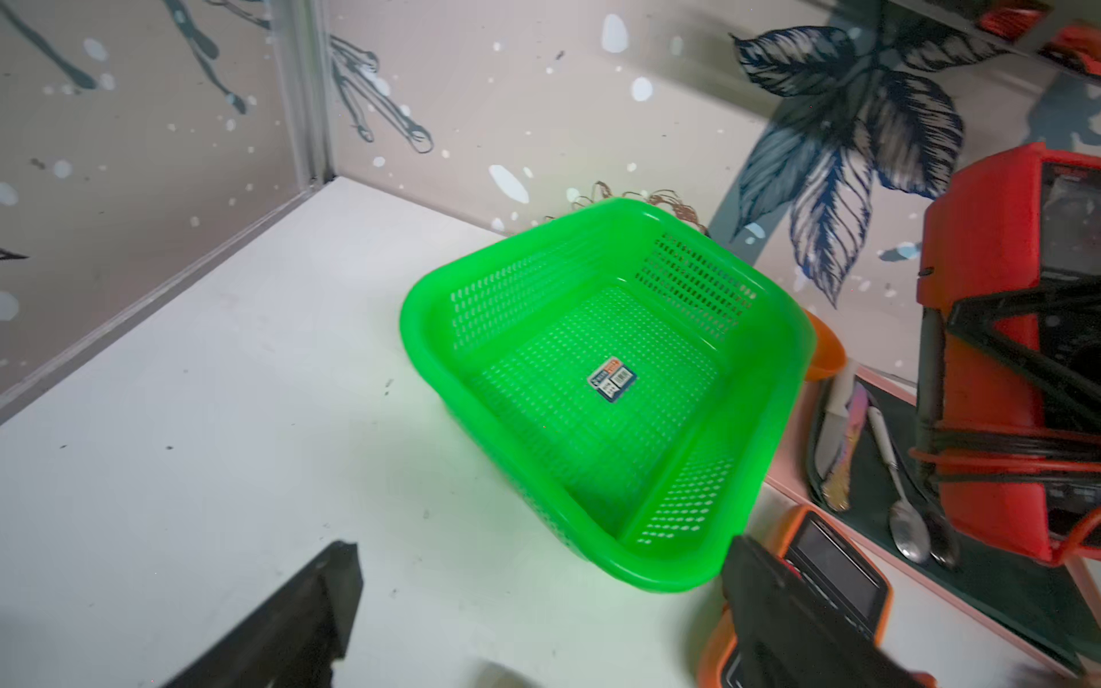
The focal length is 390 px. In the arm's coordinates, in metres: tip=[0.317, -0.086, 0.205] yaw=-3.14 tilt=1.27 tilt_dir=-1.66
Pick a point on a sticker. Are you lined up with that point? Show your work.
Sticker: at (612, 379)
Spot straight below the gripper: (453, 669)
Offset right in the picture ≈ 0.126 m
Offset up in the picture ≈ 0.225 m
Picture right, in the arm's axes = (cos(yaw), sin(yaw)) = (cos(-3.14), sin(-3.14)) = (-1.000, -0.002)
Picture up, in the arm's axes = (-sin(yaw), cos(yaw)) = (0.002, -1.000)
Move = offset right · picture right + offset up · picture up = 0.126 · (-1.000, -0.002) + 0.225 · (0.002, -1.000) = (-0.126, -0.225) m
Goal = tip + move = (0.317, -0.086) + (-0.126, -0.225) = (0.191, -0.311) m
Length of the move = √((-0.126)² + (-0.225)²) = 0.258 m
Lined up (within 0.02 m)? 0.258 ≥ 0.02, so no
